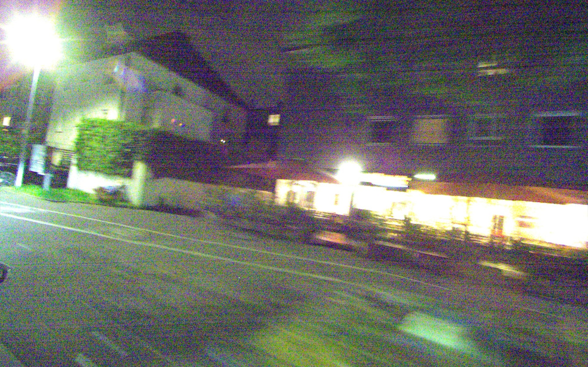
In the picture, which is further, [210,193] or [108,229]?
[210,193]

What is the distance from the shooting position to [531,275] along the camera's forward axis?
7514 mm

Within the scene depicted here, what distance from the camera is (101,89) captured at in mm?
18028

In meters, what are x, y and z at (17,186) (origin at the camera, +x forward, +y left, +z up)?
(12.77, 11.72, 0.22)

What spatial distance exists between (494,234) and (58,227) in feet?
27.0

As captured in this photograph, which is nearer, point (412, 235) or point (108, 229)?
point (108, 229)

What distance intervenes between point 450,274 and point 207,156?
41.0ft

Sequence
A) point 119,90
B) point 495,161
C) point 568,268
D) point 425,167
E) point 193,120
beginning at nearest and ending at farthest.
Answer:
point 495,161, point 568,268, point 425,167, point 119,90, point 193,120

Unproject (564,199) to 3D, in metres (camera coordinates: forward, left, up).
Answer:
(10.13, -9.02, -0.26)

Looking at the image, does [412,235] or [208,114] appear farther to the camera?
[208,114]

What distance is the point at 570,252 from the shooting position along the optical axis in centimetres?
707

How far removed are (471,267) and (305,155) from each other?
33.3 ft

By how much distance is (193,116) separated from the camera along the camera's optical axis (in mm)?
19018

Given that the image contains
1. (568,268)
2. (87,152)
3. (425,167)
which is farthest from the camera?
(87,152)

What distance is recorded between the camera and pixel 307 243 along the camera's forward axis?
10.3 m

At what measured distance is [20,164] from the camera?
506 inches

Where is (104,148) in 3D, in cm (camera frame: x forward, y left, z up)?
(1403, 887, 194)

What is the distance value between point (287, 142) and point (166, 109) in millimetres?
7178

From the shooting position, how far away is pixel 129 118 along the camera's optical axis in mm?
16795

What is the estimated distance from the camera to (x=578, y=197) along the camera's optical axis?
29.7 feet

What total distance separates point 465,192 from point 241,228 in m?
8.97

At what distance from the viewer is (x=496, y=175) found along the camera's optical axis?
2851 millimetres

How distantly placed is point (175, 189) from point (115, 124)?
3.90 meters
